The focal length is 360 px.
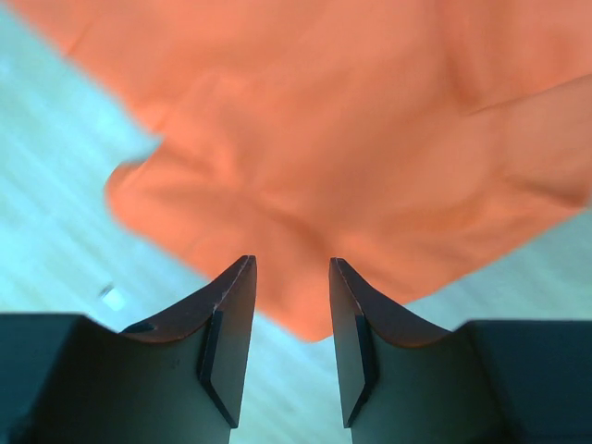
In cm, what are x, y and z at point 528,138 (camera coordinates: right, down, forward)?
(14.0, -5.0, 21.7)

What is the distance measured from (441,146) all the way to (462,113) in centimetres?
2.2

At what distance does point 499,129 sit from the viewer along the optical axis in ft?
0.685

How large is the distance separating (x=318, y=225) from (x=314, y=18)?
12.7 cm

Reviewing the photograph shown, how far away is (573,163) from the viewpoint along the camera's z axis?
0.220 meters

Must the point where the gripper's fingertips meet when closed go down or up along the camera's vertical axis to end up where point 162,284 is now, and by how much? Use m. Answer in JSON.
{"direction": "down", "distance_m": 0.028}

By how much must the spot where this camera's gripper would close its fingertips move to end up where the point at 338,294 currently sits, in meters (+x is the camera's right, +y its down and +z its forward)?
(0.016, 0.006, -0.031)

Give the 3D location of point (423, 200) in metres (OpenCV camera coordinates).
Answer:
(0.080, -0.014, 0.230)

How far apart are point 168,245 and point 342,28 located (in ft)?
0.600

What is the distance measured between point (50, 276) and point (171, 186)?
0.401 feet

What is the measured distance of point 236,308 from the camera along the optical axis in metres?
0.102

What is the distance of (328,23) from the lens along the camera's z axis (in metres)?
0.215

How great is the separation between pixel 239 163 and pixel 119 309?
0.146 metres

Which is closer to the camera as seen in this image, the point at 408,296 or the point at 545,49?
the point at 545,49

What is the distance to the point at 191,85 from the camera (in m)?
0.231

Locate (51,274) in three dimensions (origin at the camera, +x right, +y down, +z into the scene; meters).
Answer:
(-0.186, 0.040, 0.271)

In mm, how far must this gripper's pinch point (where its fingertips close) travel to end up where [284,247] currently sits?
102

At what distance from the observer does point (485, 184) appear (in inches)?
8.67

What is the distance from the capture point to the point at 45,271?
0.887 ft

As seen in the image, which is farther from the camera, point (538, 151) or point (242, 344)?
point (538, 151)

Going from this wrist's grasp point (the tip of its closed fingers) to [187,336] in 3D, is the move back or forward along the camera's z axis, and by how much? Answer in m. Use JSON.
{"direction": "back", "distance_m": 0.085}

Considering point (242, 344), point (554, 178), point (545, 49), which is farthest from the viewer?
point (554, 178)

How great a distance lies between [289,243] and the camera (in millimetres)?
250

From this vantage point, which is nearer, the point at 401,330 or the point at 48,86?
the point at 401,330

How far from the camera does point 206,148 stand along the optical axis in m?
0.239

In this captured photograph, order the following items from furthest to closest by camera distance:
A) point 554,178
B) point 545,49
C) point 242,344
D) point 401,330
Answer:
point 554,178
point 545,49
point 242,344
point 401,330

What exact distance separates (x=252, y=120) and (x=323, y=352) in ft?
0.567
